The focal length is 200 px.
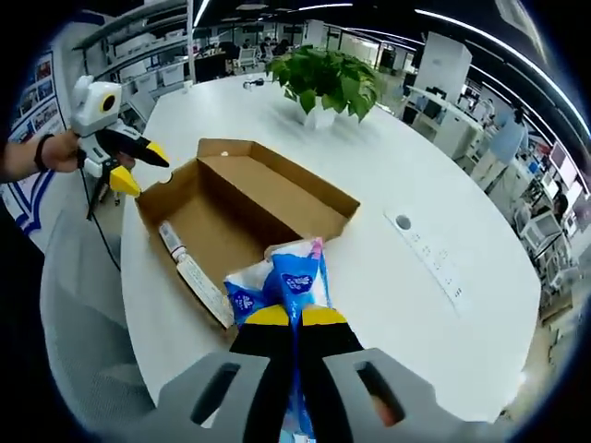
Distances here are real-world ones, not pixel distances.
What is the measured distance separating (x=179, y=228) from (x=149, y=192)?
0.095 meters

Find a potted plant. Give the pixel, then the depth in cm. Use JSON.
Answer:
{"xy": [319, 78], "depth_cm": 44.3}

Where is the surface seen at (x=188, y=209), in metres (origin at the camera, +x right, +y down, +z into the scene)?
(-0.225, -0.020, 0.365)

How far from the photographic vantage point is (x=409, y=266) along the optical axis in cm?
32.6

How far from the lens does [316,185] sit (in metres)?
0.378

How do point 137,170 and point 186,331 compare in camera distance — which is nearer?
point 186,331

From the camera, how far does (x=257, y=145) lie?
0.435 m

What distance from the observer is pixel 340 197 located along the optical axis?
1.175 ft

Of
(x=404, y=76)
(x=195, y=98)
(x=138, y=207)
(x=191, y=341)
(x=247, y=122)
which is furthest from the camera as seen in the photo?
(x=404, y=76)

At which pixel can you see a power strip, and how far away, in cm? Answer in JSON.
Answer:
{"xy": [434, 263], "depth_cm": 33.0}

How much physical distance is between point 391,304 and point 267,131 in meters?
0.587

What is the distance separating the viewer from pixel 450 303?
0.899ft

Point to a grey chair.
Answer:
(69, 277)

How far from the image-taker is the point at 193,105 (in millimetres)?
776

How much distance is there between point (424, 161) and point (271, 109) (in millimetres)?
637

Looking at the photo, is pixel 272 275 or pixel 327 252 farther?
pixel 327 252

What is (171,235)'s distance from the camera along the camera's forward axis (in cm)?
29.3

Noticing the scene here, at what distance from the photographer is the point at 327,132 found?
61.2cm

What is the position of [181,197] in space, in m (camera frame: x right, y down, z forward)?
(-0.236, -0.045, 0.350)

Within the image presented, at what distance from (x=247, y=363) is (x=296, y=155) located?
0.509 metres
